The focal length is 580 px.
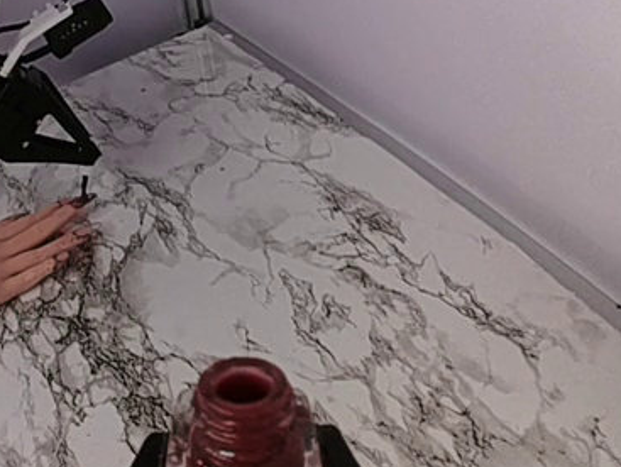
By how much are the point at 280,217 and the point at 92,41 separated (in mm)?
417

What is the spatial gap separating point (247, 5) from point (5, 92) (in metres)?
0.39

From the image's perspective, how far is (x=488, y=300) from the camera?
1.386 feet

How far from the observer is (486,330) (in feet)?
1.33

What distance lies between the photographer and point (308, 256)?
46.0cm

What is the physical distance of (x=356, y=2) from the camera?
1.713 ft

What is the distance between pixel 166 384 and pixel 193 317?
0.06 m

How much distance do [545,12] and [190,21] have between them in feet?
1.82

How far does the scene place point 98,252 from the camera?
0.47 metres

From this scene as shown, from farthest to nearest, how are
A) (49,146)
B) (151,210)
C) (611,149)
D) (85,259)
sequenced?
(151,210) > (85,259) > (49,146) > (611,149)

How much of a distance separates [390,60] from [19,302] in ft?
1.29

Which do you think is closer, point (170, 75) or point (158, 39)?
point (170, 75)

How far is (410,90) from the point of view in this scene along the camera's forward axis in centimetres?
52.4

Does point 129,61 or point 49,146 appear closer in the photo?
point 49,146

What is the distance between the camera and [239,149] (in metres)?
0.55

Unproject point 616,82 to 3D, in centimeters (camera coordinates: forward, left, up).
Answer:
(34.5, -20.7, 9.3)

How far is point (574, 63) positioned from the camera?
0.37 metres

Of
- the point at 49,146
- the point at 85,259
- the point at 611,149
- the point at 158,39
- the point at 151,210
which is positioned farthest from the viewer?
the point at 158,39

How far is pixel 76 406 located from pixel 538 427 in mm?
308

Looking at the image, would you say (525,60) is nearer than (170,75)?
Yes

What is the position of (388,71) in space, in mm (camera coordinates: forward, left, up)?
(538, -76, 151)

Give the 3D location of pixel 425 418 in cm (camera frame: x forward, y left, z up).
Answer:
(36.3, -7.6, -12.0)

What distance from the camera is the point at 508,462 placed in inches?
13.31
